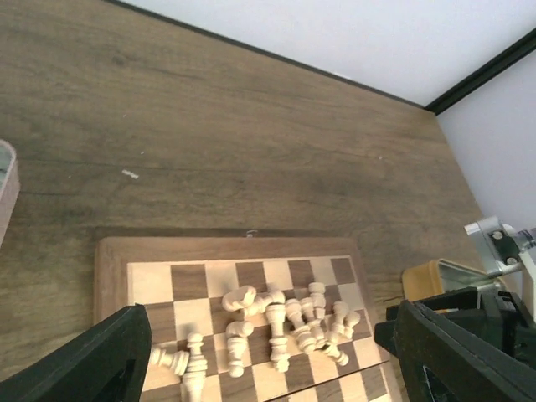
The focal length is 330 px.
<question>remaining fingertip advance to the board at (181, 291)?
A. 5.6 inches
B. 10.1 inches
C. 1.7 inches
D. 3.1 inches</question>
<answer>A</answer>
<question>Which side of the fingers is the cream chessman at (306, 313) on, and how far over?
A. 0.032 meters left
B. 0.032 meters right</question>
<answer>B</answer>
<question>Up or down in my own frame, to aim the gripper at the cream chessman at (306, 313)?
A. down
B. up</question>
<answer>A</answer>
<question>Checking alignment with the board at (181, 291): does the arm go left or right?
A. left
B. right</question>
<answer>A</answer>
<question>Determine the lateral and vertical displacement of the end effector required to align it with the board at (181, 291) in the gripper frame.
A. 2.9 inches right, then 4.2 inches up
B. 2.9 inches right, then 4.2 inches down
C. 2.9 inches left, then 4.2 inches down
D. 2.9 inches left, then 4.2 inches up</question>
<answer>C</answer>
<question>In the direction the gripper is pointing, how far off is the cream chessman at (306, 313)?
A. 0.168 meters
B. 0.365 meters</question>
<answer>A</answer>
